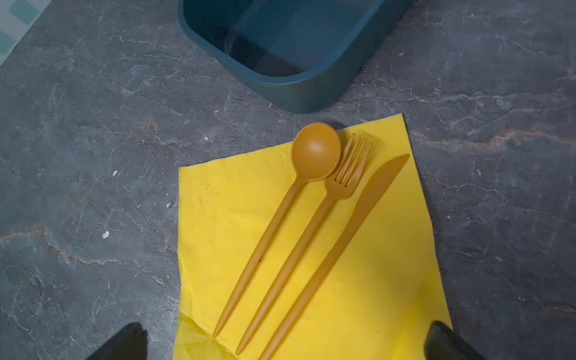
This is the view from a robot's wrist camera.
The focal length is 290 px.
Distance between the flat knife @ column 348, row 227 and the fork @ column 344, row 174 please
0.039 metres
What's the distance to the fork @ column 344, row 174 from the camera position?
0.227 metres
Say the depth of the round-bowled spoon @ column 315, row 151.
0.228 metres
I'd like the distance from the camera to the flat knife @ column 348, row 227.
0.217 metres
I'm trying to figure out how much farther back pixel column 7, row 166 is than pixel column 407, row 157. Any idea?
0.127 metres
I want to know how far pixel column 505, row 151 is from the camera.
0.206 metres
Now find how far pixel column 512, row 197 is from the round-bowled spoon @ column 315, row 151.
0.139 metres
